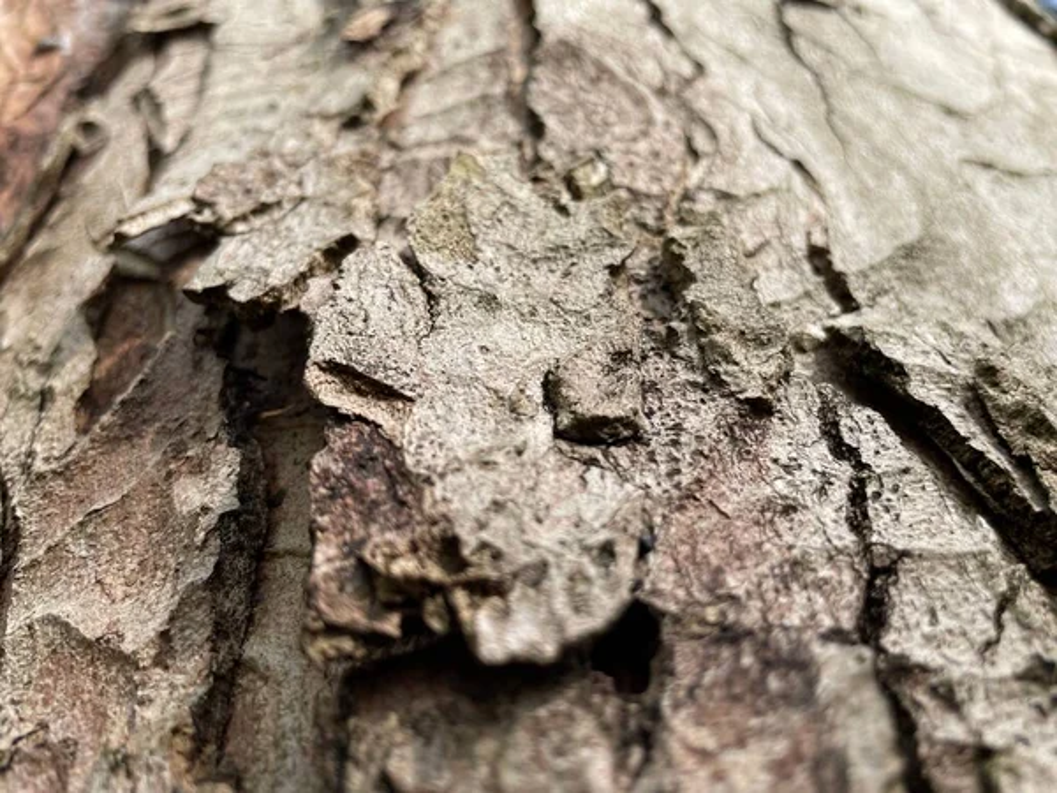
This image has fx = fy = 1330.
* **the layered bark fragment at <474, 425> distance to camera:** 13.8 centimeters
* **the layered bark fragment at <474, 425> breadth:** 3.3 centimeters
